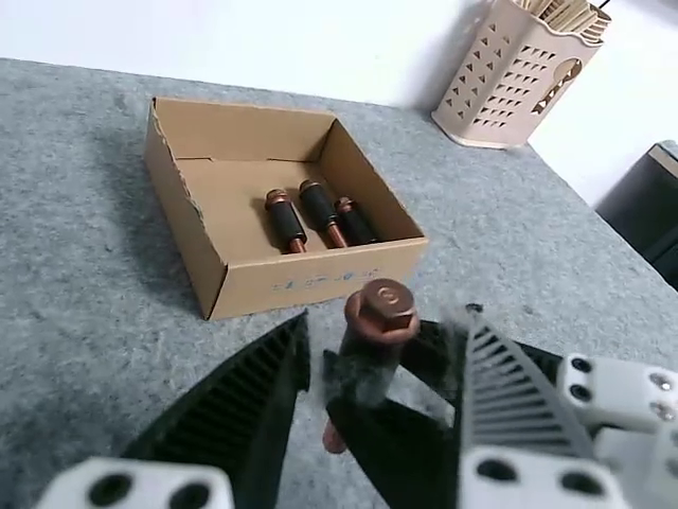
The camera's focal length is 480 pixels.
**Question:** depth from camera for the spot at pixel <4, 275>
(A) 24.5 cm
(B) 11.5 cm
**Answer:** (A)

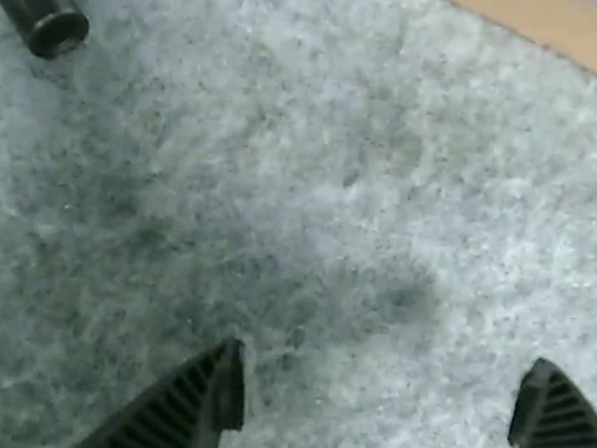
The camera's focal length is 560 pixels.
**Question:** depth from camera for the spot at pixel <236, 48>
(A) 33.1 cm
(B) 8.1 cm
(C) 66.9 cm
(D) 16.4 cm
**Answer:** (D)

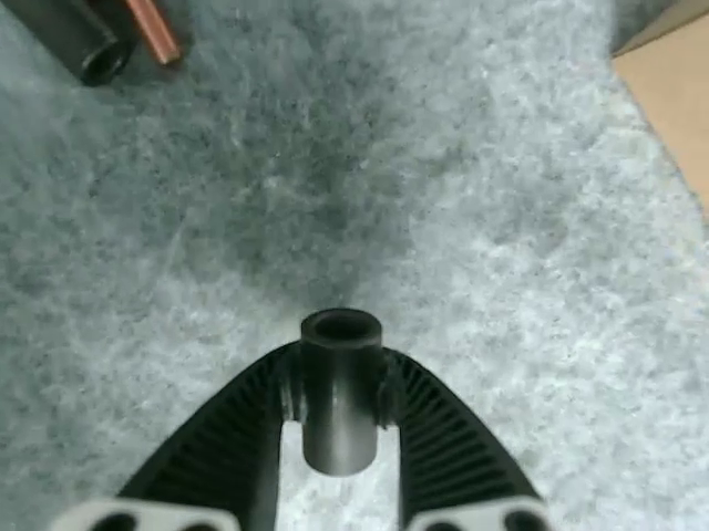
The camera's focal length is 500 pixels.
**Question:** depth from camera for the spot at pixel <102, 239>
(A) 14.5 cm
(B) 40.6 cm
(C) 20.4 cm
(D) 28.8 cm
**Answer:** (A)

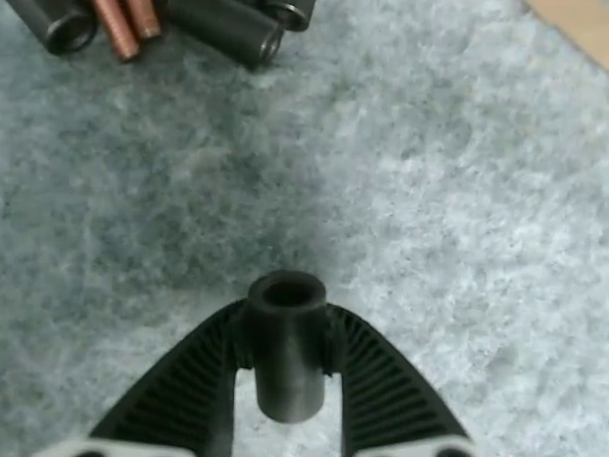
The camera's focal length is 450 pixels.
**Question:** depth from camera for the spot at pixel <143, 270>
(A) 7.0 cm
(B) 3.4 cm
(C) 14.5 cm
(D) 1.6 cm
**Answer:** (C)

